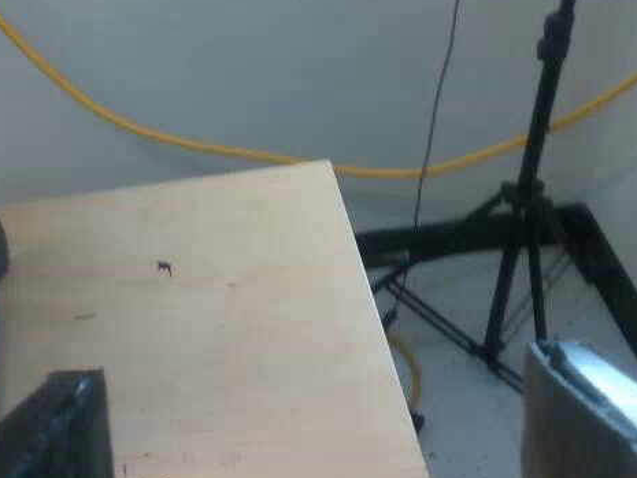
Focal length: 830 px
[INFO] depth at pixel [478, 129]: 5 ft
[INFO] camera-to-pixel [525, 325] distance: 5 ft
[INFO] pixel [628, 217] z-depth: 5 ft
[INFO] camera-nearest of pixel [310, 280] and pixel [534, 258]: Pixel [310, 280]
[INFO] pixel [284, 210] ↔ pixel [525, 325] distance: 3 ft
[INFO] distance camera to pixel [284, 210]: 2 ft
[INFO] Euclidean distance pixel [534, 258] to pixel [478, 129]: 1 ft
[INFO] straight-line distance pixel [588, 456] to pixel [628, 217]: 5 ft
